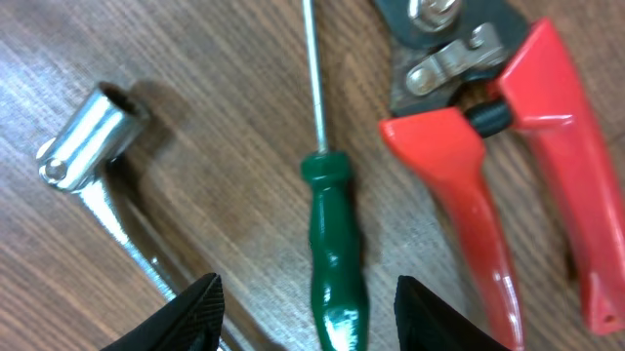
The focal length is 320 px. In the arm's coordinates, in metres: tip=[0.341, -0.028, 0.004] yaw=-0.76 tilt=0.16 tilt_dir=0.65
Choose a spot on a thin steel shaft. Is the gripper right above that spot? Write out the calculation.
Thin steel shaft: pixel (317, 113)
Spot straight below the gripper: (308, 280)
Error right in the picture ≈ 0.003 m
Error up in the picture ≈ 0.051 m
Picture right, in the arm's axes = (cos(yaw), sin(yaw)) = (cos(-0.76), sin(-0.76)) = (0.725, -0.689)
Picture up, in the arm's axes = (-sin(yaw), cos(yaw)) = (0.689, 0.725)
Move = error right * picture right + error up * picture up = 0.003 * (0.725, -0.689) + 0.051 * (0.689, 0.725) = (0.037, 0.035) m
New position = tip + move = (0.341, -0.028) + (0.037, 0.035) = (0.378, 0.007) m
Distance to move = sqrt(0.037^2 + 0.035^2) = 0.051 m
Lined up (within 0.02 m)? 0.051 >= 0.02, so no
